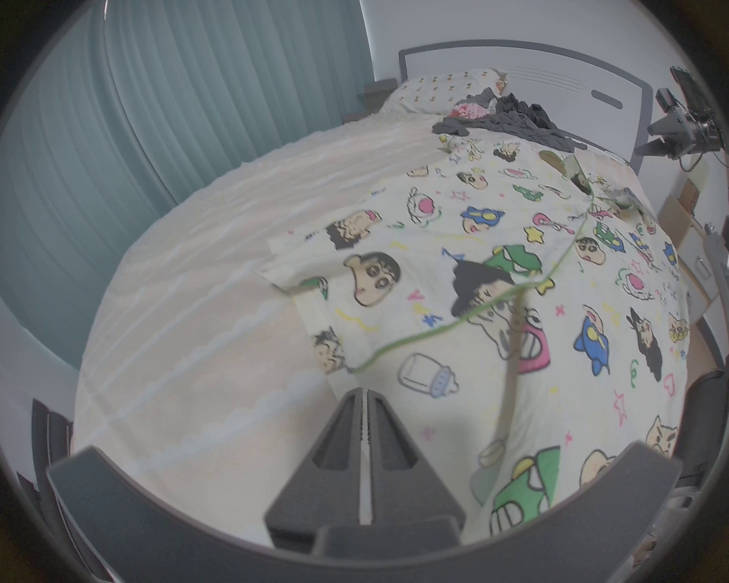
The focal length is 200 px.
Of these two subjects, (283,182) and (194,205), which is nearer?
(283,182)

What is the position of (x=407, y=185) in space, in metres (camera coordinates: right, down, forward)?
(0.057, -0.136, 0.232)

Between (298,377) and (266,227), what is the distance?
223 mm

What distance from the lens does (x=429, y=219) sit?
0.193m

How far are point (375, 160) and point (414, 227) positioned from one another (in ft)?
0.857

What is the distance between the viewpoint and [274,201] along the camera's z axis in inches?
12.51

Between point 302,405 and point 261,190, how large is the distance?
451 mm

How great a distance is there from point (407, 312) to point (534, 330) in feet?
0.268

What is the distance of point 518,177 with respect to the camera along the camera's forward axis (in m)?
0.231

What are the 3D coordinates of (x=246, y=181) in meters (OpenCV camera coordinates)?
(-0.348, -0.328, 0.487)

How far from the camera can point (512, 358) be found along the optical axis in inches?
3.77

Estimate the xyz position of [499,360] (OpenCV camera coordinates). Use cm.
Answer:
(8.1, 4.1, 9.9)

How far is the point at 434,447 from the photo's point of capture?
8.3 centimetres

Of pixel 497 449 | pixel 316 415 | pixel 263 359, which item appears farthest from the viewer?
pixel 263 359

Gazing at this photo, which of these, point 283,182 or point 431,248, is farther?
point 283,182

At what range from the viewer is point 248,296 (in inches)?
7.09

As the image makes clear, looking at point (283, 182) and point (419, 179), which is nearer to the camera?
point (419, 179)

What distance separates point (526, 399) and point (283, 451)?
0.463 ft

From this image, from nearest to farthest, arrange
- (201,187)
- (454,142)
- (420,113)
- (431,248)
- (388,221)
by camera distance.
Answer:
(431,248) < (388,221) < (454,142) < (420,113) < (201,187)

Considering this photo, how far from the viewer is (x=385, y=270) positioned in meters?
0.152

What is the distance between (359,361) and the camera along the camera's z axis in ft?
0.390

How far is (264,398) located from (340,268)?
112 mm

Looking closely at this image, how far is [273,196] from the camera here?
33.7cm
